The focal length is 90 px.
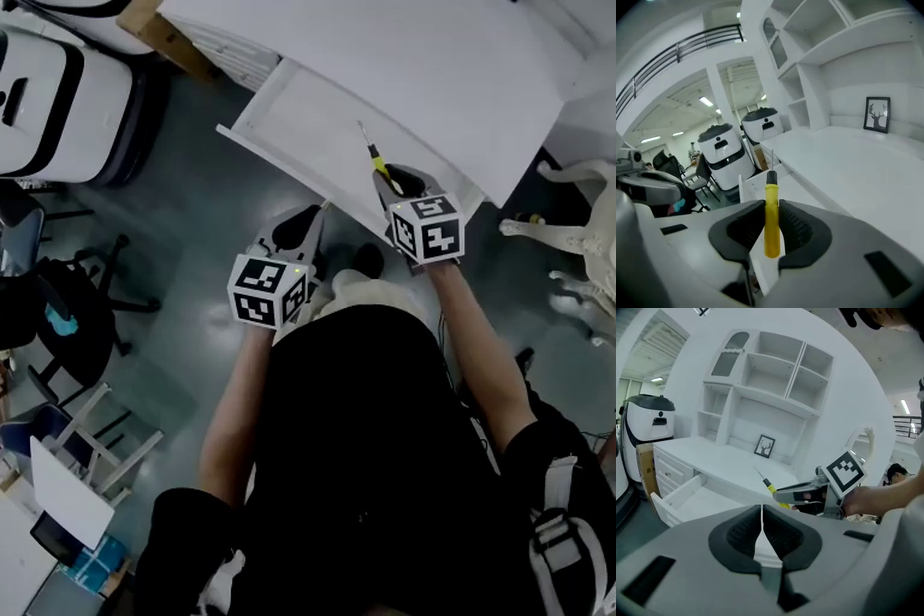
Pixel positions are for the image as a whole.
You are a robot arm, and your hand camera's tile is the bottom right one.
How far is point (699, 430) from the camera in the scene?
0.73 meters

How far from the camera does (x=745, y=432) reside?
0.93 m

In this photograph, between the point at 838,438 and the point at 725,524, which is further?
the point at 838,438

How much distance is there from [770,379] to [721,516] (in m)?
1.15

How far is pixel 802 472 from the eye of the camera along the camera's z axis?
42.68 inches

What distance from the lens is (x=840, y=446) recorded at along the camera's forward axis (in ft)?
3.31

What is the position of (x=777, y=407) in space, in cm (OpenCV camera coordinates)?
(8.3, -55.6, 84.9)

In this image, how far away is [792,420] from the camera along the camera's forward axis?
2.966 feet

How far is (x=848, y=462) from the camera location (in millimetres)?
129

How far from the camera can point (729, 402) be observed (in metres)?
0.64

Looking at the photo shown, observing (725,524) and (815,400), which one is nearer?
(725,524)

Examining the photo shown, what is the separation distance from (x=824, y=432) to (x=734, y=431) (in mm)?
1024

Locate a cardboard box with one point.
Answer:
[644, 468]

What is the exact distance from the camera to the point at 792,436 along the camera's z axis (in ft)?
3.12

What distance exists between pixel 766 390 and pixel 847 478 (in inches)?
40.64

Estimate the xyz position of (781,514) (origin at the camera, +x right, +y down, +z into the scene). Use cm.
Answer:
(1.2, 5.2, 8.2)

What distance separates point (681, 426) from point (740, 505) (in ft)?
4.30

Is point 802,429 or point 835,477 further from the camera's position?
point 802,429
